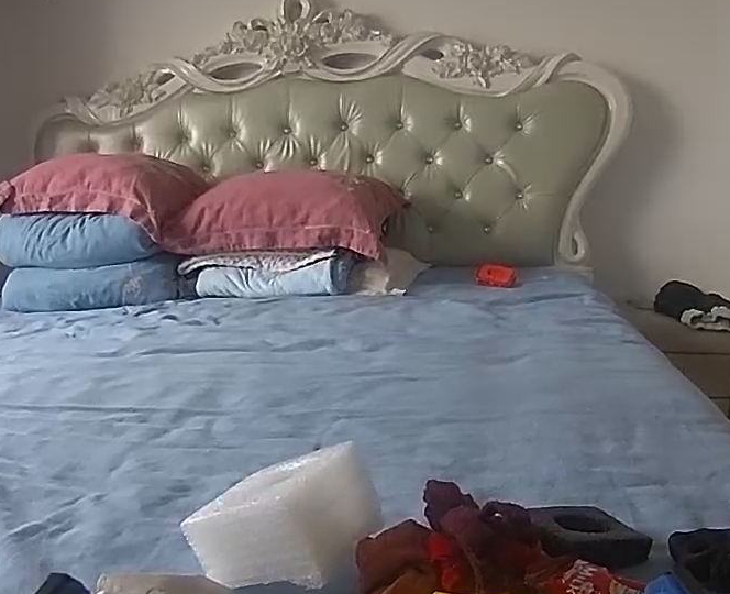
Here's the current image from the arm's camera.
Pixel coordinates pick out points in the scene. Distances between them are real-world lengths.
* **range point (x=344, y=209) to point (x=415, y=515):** 4 ft
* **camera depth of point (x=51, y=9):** 8 ft
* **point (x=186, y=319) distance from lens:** 5 ft
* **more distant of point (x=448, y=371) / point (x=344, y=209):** Point (x=344, y=209)
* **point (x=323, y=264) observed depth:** 6 ft
